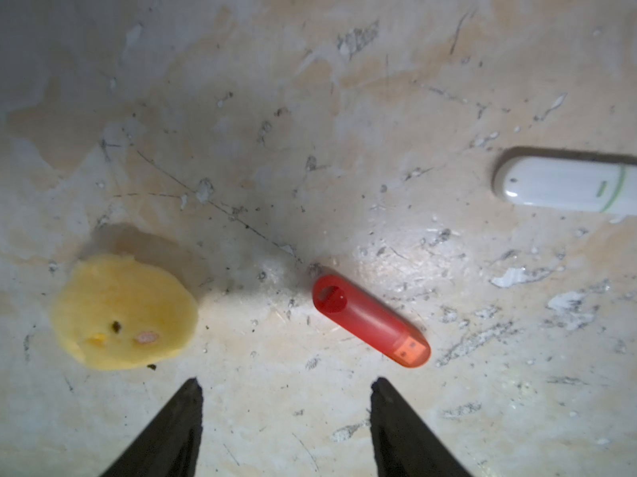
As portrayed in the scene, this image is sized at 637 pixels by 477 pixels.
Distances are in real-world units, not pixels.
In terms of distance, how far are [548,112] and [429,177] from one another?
0.044m

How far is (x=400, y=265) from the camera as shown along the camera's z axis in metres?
0.122

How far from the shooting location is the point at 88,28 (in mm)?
89

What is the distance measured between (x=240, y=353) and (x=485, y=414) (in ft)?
0.446

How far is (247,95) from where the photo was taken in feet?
0.322

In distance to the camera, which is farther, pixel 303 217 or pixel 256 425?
pixel 256 425

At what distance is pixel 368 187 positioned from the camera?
0.363 ft

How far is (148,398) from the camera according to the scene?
14.6 centimetres

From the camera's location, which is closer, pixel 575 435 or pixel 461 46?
pixel 461 46

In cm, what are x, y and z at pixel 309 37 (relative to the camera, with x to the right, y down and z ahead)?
(-0.4, -6.6, 9.3)

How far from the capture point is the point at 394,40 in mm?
95

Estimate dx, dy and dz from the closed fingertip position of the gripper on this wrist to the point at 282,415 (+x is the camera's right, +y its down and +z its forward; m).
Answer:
(-0.013, 0.044, 0.057)

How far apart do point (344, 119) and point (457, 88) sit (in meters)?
0.041

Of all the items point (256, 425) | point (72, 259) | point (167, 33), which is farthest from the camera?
point (256, 425)

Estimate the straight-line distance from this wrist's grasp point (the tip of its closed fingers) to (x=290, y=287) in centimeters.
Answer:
4.2

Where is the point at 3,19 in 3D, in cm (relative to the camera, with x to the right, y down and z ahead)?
(-11.4, -7.5, 8.7)

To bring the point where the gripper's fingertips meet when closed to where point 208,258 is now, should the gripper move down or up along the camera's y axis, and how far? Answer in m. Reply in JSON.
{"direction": "up", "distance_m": 0.042}

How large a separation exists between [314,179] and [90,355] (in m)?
0.114

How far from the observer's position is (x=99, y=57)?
0.303ft

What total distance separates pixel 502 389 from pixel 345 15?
0.176 meters

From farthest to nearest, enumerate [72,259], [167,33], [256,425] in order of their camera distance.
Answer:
1. [256,425]
2. [72,259]
3. [167,33]

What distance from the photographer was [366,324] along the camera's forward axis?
0.405 ft

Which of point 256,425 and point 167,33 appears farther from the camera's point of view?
point 256,425

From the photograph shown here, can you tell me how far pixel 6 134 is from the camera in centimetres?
9.9

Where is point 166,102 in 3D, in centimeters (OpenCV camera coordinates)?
(-5.9, -4.9, 9.8)

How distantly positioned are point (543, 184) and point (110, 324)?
0.169 m

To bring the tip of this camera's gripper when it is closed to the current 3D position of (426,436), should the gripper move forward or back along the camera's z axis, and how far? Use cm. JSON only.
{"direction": "back", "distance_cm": 2.5}
